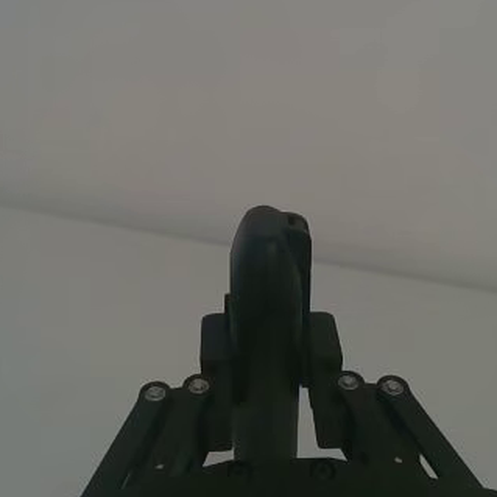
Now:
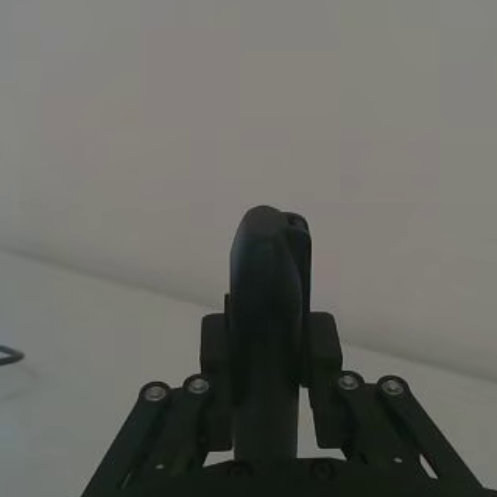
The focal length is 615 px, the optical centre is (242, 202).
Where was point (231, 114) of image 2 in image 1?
[76, 23]
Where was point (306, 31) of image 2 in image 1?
out of view
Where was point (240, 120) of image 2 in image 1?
[86, 30]
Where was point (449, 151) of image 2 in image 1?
[279, 60]
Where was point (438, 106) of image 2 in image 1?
[270, 19]
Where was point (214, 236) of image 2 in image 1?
[61, 146]
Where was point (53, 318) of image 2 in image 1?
out of view
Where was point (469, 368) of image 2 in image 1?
hidden
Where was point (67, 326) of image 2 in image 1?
out of view
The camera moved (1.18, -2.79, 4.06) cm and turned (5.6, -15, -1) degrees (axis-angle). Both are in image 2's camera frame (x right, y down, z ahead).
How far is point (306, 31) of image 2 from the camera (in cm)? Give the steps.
In image 1: out of view, so can't triangulate
Depth ~ 45.1 cm
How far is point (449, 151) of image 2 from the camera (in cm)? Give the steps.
In image 1: (279, 60)
Lens distortion: small
Corrected for the turn = (279, 60) rotated by (-5.6, 15, 1) degrees = (447, 119)
Shift in y = 119 - 151 = -32 px
Pixels from centre = 119 - 202 = -83 px
Depth = (focal length * move down - pixels from centre * move ahead) / shift = (615 * (-2.79) - (-83) * 4.06) / (-32) = (-1715.85 - (-336.98)) / (-32) = -1378.87 / (-32) = 43.1 cm
